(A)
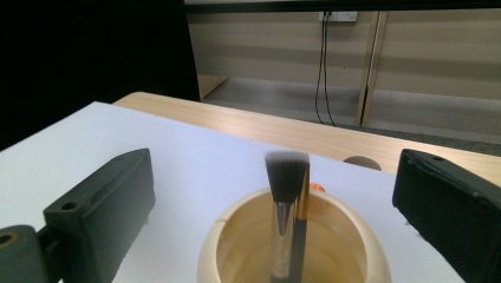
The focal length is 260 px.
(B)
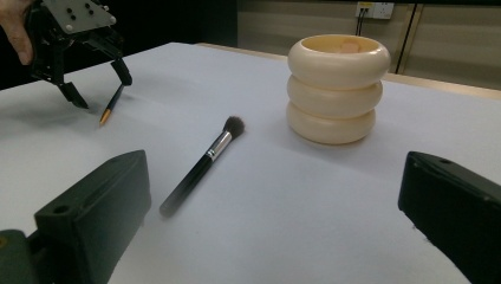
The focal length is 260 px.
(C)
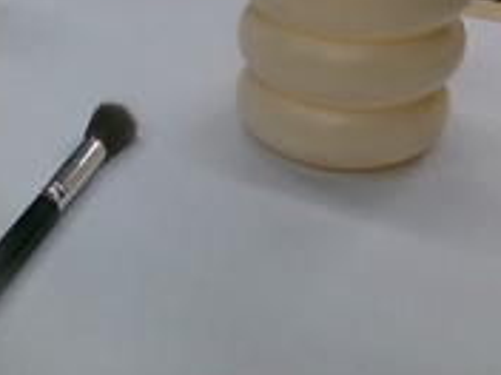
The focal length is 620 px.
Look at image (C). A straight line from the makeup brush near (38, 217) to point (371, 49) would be 6 in long.
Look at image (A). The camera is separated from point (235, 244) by 7 in.
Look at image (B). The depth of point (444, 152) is 11 in.
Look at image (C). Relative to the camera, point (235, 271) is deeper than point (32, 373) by 2 in.
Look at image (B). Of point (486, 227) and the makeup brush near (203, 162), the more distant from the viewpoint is the makeup brush near (203, 162).
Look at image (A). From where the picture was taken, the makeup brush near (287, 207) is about 6 in away.
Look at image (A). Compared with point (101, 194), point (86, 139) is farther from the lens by 15 in.
